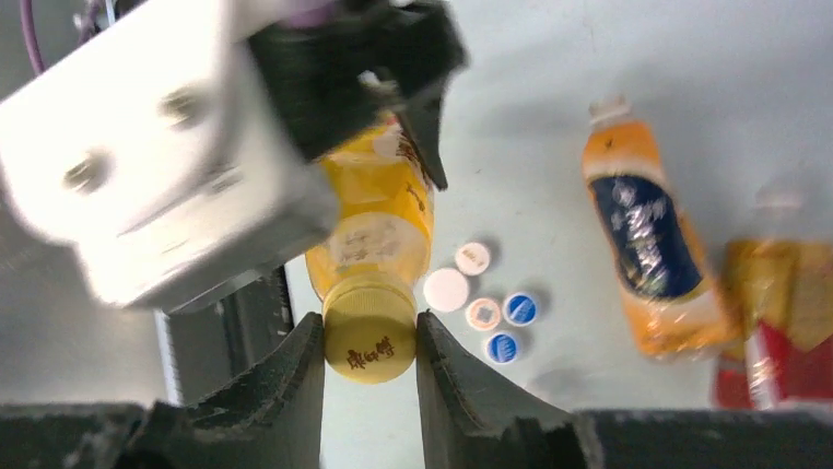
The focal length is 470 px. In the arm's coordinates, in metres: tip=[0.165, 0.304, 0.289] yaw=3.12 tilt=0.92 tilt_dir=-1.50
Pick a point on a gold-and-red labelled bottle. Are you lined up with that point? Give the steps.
Gold-and-red labelled bottle: pixel (782, 329)
Going straight down, the gripper lands at: (371, 319)
Error right in the image ~ 0.267 m
Error up in the image ~ -0.026 m
Image right, in the arm's axes = (cos(yaw), sin(yaw)) = (cos(3.12), sin(3.12)) = (-1.000, 0.022)
Image up, in the arm's axes = (-sin(yaw), cos(yaw)) = (-0.022, -1.000)
Move = error right * image right + error up * image up = 0.267 * (-1.000, 0.022) + (-0.026) * (-0.022, -1.000) = (-0.266, 0.032) m
Target = tip + move = (0.165, 0.304) + (-0.266, 0.032) = (-0.101, 0.336) m
Distance to move = sqrt((-0.266)**2 + 0.032**2) = 0.268 m
Lined up (within 0.02 m)? 0.268 >= 0.02, so no
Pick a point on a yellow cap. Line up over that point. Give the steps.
Yellow cap: pixel (370, 342)
Going straight down, the gripper lands at: (371, 319)
Error right in the image ~ 0.001 m
Error up in the image ~ -0.005 m
Image right, in the arm's axes = (cos(yaw), sin(yaw)) = (cos(3.12), sin(3.12)) = (-1.000, 0.022)
Image up, in the arm's axes = (-sin(yaw), cos(yaw)) = (-0.022, -1.000)
Move = error right * image right + error up * image up = 0.001 * (-1.000, 0.022) + (-0.005) * (-0.022, -1.000) = (-0.001, 0.005) m
Target = tip + move = (0.165, 0.304) + (-0.001, 0.005) = (0.164, 0.309) m
Distance to move = sqrt((-0.001)**2 + 0.005**2) = 0.005 m
Lined up before moving (within 0.02 m)? 0.005 < 0.02, so yes
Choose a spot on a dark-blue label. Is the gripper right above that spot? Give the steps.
Dark-blue label: pixel (649, 251)
Going straight down, the gripper lands at: (371, 319)
Error right in the image ~ 0.181 m
Error up in the image ~ 0.031 m
Image right, in the arm's axes = (cos(yaw), sin(yaw)) = (cos(3.12), sin(3.12)) = (-1.000, 0.022)
Image up, in the arm's axes = (-sin(yaw), cos(yaw)) = (-0.022, -1.000)
Move = error right * image right + error up * image up = 0.181 * (-1.000, 0.022) + 0.031 * (-0.022, -1.000) = (-0.182, -0.027) m
Target = tip + move = (0.165, 0.304) + (-0.182, -0.027) = (-0.017, 0.277) m
Distance to move = sqrt((-0.182)**2 + (-0.027)**2) = 0.184 m
Lined up (within 0.02 m)? 0.184 >= 0.02, so no
